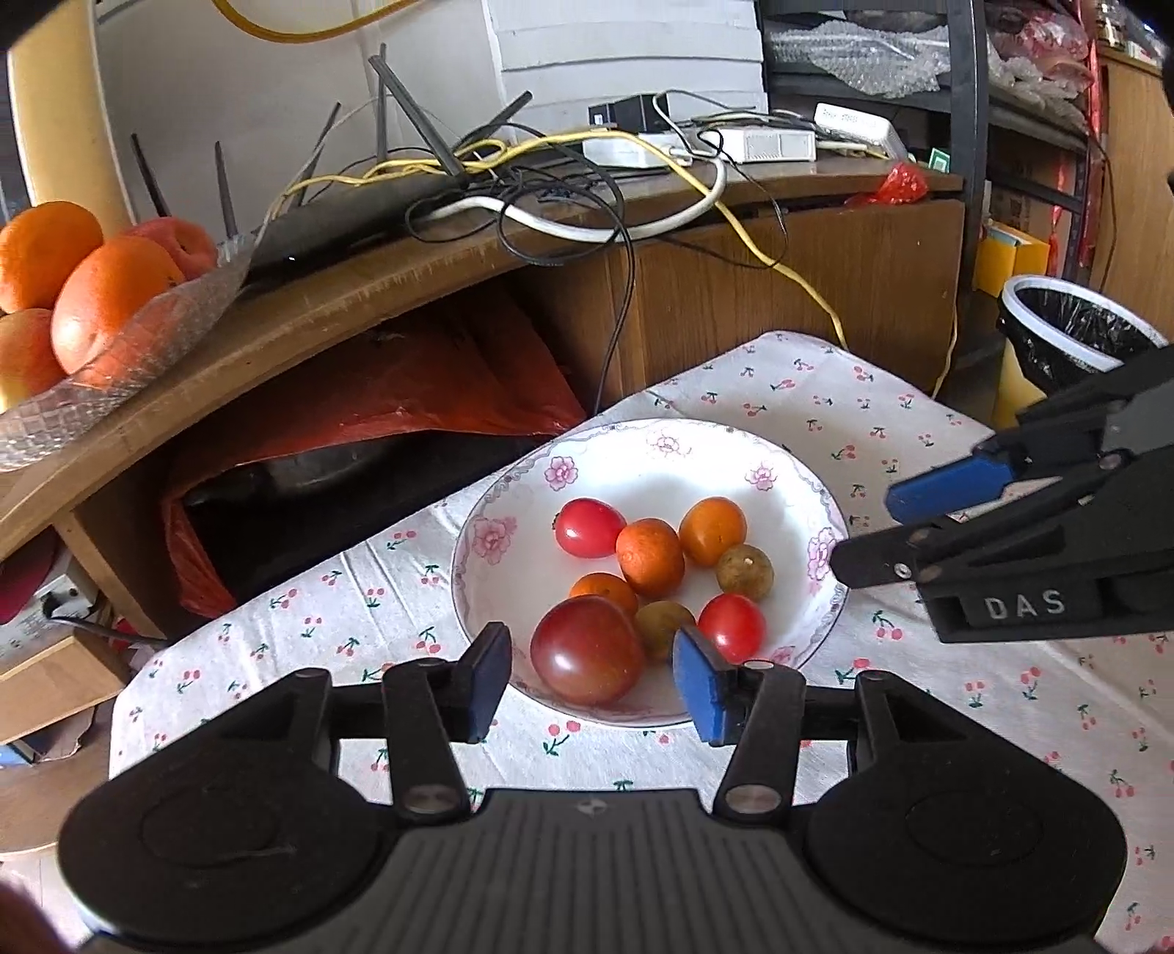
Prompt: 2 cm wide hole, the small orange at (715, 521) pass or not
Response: No.

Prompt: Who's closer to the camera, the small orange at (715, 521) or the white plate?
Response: The small orange.

